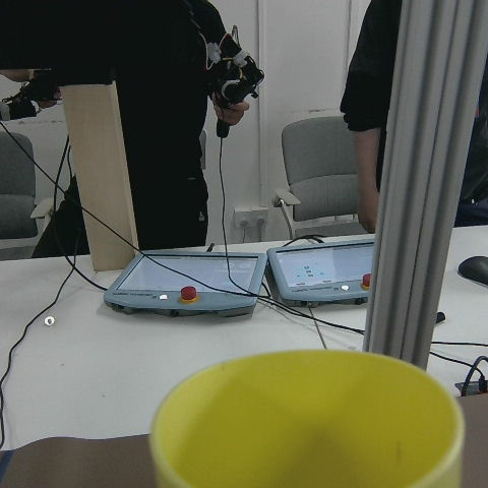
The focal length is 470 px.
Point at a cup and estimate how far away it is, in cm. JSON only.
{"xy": [301, 419], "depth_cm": 13.7}
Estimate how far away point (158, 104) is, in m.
1.206
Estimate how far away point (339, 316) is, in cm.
88.3
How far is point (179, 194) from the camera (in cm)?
134.6
